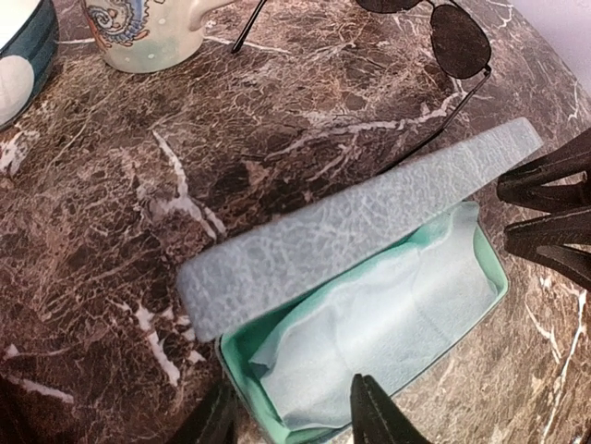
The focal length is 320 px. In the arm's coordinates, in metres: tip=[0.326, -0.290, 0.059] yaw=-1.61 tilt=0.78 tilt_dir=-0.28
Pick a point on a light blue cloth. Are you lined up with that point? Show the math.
Light blue cloth: pixel (391, 314)
Going straight down, the gripper lands at: (274, 376)
Offset right in the picture ≈ 0.057 m
Offset up in the picture ≈ 0.026 m
Picture right, in the arm's axes = (cos(yaw), sin(yaw)) = (cos(-1.61), sin(-1.61)) = (-0.039, -0.999)
Picture up, in the arm's axes = (-sin(yaw), cos(yaw)) = (0.999, -0.039)
Move = offset right × picture right + offset up × picture up = 0.057 × (-0.039, -0.999) + 0.026 × (0.999, -0.039) = (0.024, -0.058) m
Target = tip + move = (0.326, -0.290) + (0.024, -0.058) = (0.350, -0.348) m
Distance to move = √(0.024² + (-0.058)²) = 0.063 m
Lined up (within 0.02 m)? 0.063 ≥ 0.02, so no
